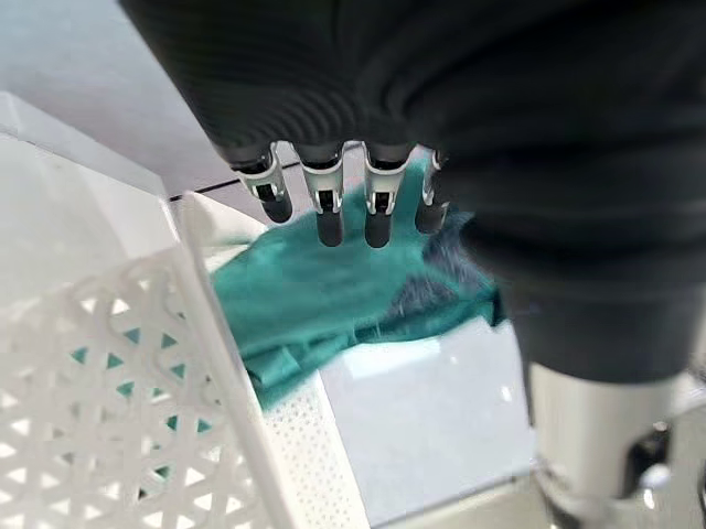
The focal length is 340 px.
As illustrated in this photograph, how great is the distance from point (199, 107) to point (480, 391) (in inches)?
34.61

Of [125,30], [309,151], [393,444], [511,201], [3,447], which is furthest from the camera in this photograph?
[393,444]

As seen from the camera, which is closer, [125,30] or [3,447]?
[3,447]

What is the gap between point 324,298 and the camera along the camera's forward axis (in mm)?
209

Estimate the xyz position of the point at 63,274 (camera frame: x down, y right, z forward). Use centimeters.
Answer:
(-0.7, -21.8, 25.4)

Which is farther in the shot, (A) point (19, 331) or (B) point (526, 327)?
(A) point (19, 331)

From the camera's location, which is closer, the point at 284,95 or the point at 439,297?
the point at 284,95

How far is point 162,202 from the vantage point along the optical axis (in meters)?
0.474

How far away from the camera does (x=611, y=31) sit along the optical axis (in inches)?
1.61

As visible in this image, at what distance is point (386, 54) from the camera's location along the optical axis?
0.058 meters

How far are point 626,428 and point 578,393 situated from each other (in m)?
0.011

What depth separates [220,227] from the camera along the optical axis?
0.193 meters

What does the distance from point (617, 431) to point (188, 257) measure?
0.144 m

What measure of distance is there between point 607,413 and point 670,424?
0.053 ft

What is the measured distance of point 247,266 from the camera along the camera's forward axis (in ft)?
0.635

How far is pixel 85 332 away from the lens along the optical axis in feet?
0.447

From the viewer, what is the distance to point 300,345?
0.705 feet

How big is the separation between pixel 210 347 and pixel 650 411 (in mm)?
142

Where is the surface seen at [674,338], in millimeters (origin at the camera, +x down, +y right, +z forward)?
(10, 58, 63)

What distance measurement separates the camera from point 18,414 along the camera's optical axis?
137 millimetres

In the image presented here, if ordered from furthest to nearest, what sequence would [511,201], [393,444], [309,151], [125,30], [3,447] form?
[393,444]
[125,30]
[3,447]
[309,151]
[511,201]

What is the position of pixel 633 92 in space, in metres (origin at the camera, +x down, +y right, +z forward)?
(-0.025, 0.035, 0.044)

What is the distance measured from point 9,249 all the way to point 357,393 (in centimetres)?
66.1
